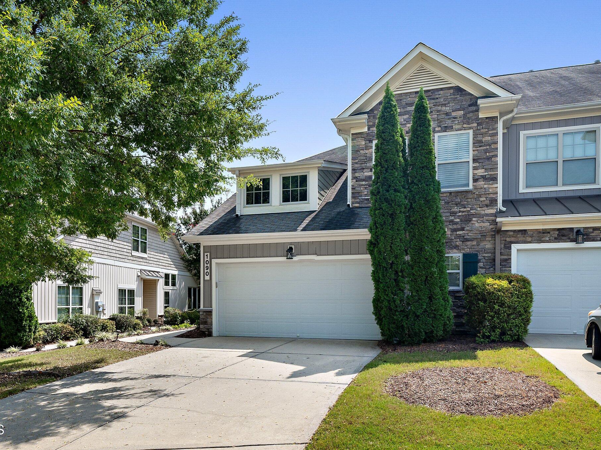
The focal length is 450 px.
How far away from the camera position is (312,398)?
6264 mm

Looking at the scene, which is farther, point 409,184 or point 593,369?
point 409,184

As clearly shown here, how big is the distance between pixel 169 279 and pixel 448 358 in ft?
57.8

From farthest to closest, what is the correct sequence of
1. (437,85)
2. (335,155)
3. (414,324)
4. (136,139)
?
(335,155), (437,85), (414,324), (136,139)

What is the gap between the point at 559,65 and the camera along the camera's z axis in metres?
15.3

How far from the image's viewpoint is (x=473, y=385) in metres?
6.15

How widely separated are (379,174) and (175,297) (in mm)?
16477

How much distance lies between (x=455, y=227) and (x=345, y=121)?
14.1 feet

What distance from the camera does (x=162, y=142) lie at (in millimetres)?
7949

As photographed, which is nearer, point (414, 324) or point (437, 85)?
point (414, 324)

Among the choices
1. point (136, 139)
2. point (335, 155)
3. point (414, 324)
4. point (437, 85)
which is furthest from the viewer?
point (335, 155)

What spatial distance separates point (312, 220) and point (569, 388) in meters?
8.02

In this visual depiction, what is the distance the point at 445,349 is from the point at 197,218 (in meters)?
21.1

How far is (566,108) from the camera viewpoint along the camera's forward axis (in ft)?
38.1

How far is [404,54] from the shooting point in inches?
487

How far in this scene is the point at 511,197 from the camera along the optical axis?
39.7 ft

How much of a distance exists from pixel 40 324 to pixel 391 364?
11.5 meters

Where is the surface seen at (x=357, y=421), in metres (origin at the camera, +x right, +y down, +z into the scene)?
(0.65, 2.25, 5.12)

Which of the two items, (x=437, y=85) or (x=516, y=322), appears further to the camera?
(x=437, y=85)

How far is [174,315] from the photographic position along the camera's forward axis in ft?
64.4

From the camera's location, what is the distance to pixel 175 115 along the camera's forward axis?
789cm

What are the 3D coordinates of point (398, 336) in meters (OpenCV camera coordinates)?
(2.20, 2.51, 10.08)

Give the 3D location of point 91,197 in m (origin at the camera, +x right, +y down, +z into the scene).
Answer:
(-3.27, -0.43, 7.09)
